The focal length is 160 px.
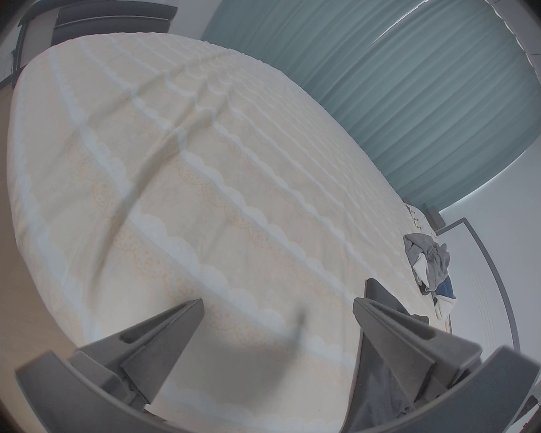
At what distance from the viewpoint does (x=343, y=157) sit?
504mm

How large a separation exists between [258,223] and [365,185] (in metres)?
0.493

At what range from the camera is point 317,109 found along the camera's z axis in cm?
78.2

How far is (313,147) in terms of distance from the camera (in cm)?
36.5

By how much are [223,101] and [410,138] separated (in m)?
1.644

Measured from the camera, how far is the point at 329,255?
0.196 m

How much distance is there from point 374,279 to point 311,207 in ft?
0.504

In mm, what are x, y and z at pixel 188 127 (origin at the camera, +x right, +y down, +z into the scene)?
(-94, -101, 162)

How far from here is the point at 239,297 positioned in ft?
0.364

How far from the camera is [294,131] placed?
0.347 m

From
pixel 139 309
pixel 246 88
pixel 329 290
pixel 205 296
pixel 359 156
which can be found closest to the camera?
pixel 139 309

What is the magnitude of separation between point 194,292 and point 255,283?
0.157 feet

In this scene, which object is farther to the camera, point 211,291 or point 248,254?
point 248,254

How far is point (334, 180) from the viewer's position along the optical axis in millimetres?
331

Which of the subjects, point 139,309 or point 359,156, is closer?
point 139,309

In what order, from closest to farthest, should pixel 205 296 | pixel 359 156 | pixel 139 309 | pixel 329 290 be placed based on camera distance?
pixel 139 309 < pixel 205 296 < pixel 329 290 < pixel 359 156

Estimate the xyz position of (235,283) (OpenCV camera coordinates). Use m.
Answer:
(-0.027, 0.050, 0.115)

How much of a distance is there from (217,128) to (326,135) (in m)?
0.465

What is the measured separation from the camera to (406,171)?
1244mm

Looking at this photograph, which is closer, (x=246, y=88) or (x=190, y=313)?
(x=190, y=313)

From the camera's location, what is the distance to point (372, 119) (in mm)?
1166

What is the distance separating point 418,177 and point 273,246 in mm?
1830

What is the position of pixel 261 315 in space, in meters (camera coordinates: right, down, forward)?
(-0.008, 0.075, 0.112)
